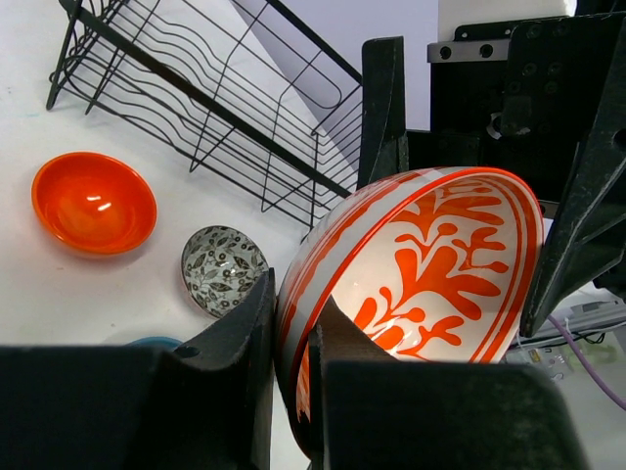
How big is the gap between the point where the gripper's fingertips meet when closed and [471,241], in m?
0.07

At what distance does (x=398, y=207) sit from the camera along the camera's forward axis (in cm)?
9.9

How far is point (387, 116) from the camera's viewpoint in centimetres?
19.1

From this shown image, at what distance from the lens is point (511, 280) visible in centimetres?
15.8

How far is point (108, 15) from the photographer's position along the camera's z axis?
54.5 cm

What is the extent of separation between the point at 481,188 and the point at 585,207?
44mm

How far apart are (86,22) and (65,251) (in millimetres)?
218

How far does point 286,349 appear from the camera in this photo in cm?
10.3

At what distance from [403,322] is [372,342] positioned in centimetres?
9.5

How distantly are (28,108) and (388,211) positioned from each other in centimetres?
48.3

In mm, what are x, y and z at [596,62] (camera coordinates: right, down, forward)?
(115, -71, 153)

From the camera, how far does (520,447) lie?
0.03 metres

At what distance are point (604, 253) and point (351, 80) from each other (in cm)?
67.1

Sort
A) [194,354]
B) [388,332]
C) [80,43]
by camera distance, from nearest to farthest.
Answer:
1. [194,354]
2. [388,332]
3. [80,43]

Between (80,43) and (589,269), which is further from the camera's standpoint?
(80,43)

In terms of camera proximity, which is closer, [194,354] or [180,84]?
[194,354]

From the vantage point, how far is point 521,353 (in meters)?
0.84

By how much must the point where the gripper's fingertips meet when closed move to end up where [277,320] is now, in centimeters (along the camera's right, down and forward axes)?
(-0.4, 0.7, -3.7)

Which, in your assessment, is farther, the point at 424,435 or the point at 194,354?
the point at 194,354

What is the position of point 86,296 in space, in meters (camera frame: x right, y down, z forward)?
(-0.226, 0.059, 0.380)

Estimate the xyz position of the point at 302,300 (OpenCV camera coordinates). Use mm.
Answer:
(-2, 16, 101)

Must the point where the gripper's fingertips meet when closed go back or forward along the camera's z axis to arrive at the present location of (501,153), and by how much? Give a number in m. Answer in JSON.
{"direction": "forward", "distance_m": 0.049}

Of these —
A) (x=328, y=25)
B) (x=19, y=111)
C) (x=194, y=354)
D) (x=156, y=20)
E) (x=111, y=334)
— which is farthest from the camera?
(x=328, y=25)

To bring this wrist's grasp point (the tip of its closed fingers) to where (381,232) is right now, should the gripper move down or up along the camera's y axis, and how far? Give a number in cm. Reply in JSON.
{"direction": "up", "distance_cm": 2.0}

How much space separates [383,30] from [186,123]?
17.00 inches

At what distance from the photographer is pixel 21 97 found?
419 mm

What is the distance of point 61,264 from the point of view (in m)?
0.38
